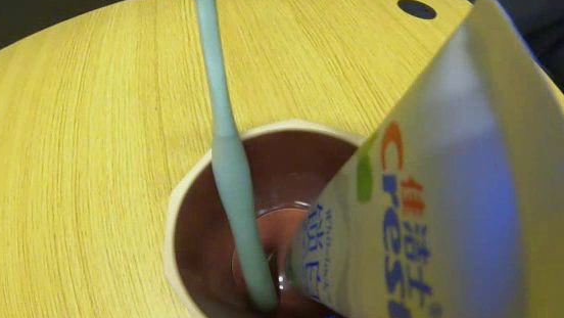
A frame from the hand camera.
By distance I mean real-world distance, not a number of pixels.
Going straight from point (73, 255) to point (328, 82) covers 27 centimetres.
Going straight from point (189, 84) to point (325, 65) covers 13 centimetres.
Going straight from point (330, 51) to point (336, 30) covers 4 centimetres.
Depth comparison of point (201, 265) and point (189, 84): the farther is point (189, 84).
